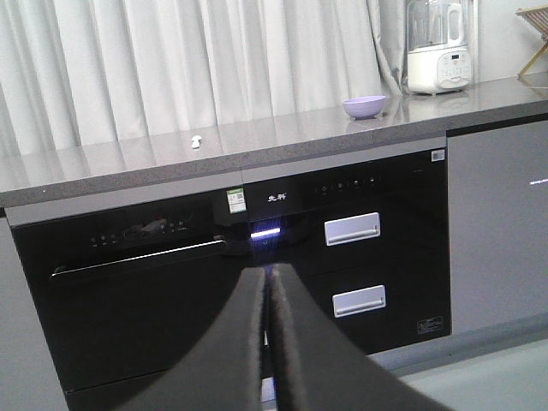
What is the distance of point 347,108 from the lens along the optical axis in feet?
4.466

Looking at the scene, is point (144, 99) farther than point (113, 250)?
Yes

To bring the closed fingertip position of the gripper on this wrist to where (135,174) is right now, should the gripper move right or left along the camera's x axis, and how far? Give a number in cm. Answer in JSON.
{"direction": "left", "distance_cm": 31.4}

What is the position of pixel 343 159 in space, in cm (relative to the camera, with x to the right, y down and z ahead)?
(20.9, -7.7, 113.0)

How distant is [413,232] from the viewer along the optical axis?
123.0 cm

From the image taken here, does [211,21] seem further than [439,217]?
Yes

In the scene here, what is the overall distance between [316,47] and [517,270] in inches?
41.17

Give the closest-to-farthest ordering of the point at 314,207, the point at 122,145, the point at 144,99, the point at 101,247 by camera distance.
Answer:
the point at 101,247 → the point at 314,207 → the point at 122,145 → the point at 144,99

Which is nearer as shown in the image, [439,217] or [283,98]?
[439,217]

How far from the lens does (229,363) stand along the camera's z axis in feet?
0.209

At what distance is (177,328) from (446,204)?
33.29 inches

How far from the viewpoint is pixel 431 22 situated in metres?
1.694

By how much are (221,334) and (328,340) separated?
1.6cm

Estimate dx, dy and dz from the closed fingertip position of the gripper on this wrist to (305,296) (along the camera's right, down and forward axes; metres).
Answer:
(0.009, -0.005, -0.023)

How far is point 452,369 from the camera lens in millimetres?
1387

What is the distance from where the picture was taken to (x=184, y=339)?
1.195m

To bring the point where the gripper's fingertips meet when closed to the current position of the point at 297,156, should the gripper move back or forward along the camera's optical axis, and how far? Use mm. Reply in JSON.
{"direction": "forward", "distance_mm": 979}

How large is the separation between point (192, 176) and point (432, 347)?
0.964 m

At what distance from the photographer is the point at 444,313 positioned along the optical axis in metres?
1.357

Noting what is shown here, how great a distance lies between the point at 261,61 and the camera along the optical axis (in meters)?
1.638

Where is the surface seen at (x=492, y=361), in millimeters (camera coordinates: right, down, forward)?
(738, 563, 1395)

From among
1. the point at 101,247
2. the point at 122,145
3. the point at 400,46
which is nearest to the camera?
the point at 101,247

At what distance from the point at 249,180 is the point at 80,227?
432 millimetres

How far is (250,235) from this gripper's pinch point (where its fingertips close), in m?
1.022

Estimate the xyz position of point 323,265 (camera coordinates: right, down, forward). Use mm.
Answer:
(164, 220, 1209)

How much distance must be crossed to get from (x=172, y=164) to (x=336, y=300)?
62.0cm

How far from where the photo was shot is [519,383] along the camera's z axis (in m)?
1.288
